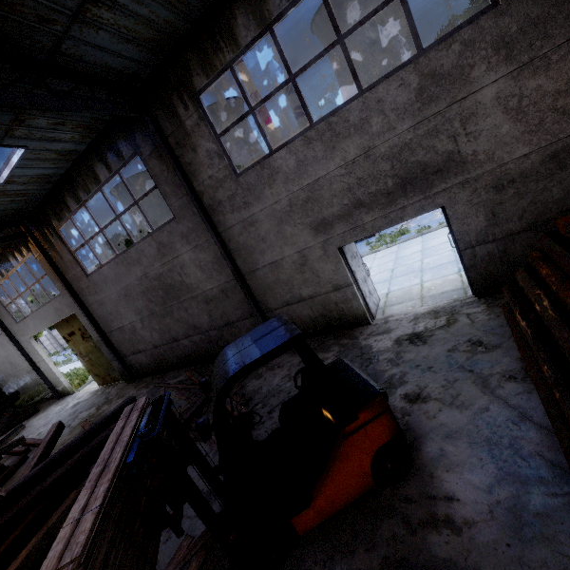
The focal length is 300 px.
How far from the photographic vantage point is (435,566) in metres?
2.92

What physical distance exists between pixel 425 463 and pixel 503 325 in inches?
124

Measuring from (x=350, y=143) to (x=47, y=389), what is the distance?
21.3 metres

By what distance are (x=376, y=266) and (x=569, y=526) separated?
10.1 metres

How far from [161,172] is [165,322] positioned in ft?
17.4

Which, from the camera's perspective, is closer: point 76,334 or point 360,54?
point 76,334

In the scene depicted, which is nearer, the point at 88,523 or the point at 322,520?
the point at 88,523

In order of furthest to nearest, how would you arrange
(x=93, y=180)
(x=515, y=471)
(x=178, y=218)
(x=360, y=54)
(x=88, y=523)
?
(x=360, y=54), (x=93, y=180), (x=178, y=218), (x=515, y=471), (x=88, y=523)

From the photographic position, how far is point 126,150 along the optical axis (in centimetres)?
855

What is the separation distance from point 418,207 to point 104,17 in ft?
22.6

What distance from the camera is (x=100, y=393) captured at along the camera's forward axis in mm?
14247

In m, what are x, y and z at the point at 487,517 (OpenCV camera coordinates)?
(2.06, 2.37, 3.09)

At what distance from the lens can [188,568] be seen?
3.94 metres

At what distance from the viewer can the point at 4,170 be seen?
8464 mm

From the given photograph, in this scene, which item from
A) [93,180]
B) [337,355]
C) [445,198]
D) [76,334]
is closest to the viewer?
[445,198]

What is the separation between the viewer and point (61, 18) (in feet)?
17.0

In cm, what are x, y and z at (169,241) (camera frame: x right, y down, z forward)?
(-358, -132, 934)

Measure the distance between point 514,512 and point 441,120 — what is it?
5927mm

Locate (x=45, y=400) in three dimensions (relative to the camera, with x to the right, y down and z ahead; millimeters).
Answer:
(-15196, 7323, 18675)

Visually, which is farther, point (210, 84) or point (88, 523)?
point (210, 84)

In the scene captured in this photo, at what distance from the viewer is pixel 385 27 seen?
256ft

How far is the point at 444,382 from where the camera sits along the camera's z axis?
16.4 feet

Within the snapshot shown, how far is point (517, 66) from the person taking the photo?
199 inches
